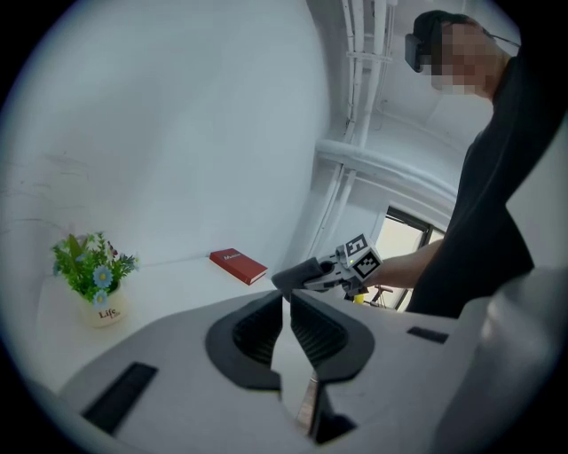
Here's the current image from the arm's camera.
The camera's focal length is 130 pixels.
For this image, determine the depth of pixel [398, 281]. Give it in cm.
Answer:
The camera is 26.3 centimeters from pixel [398, 281].
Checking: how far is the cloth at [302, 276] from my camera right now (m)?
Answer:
0.321 meters, roughly.
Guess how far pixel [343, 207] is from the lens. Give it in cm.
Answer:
Around 161.9 centimeters.
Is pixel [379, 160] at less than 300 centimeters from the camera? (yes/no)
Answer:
Yes
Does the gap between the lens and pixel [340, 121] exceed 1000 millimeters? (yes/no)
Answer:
Yes
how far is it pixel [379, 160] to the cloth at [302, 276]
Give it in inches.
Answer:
It comes to 62.0 inches.
